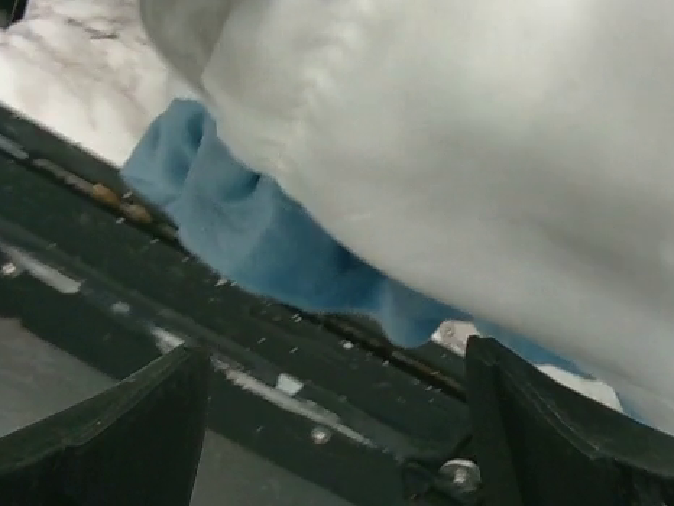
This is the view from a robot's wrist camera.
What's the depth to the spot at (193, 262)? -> 354 mm
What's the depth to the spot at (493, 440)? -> 110 mm
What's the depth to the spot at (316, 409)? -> 375 mm
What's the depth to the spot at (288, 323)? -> 354 mm
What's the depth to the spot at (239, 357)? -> 374 mm
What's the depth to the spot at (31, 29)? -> 324 mm
